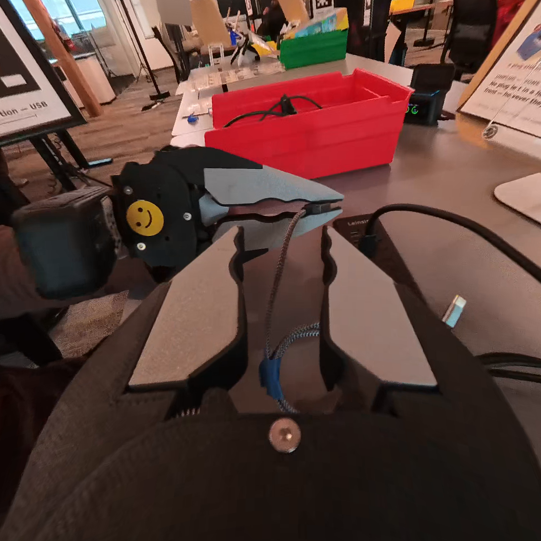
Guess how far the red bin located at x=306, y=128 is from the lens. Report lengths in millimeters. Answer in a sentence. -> From where the picture was taken, the red bin located at x=306, y=128 is about 340 millimeters away.
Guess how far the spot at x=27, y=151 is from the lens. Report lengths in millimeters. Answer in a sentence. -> From where the picture was taken, the spot at x=27, y=151 is about 3417 millimeters away.
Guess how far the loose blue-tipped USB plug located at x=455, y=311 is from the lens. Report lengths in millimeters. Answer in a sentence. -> From where the picture was taken, the loose blue-tipped USB plug located at x=455, y=311 is about 215 millimeters away.
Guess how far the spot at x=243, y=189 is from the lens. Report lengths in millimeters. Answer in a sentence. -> From where the picture was taken, the spot at x=243, y=189 is about 184 millimeters away.
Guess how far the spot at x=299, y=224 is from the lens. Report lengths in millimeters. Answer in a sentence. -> From where the picture was taken, the spot at x=299, y=224 is about 195 millimeters away.
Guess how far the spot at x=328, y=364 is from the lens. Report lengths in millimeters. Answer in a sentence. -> From where the picture was taken, the spot at x=328, y=364 is about 75 millimeters away.
